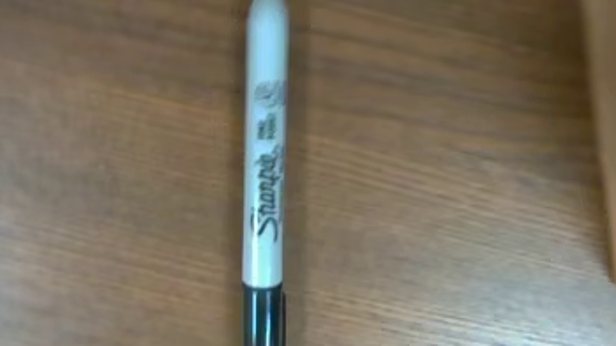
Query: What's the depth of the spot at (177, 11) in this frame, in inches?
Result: 7 inches
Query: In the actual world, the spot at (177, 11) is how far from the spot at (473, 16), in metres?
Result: 0.09 metres
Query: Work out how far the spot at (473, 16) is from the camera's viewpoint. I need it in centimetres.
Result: 17 centimetres
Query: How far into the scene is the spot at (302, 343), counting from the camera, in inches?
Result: 8 inches
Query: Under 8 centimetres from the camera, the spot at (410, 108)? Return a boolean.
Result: false
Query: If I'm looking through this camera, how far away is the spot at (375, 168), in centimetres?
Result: 18 centimetres
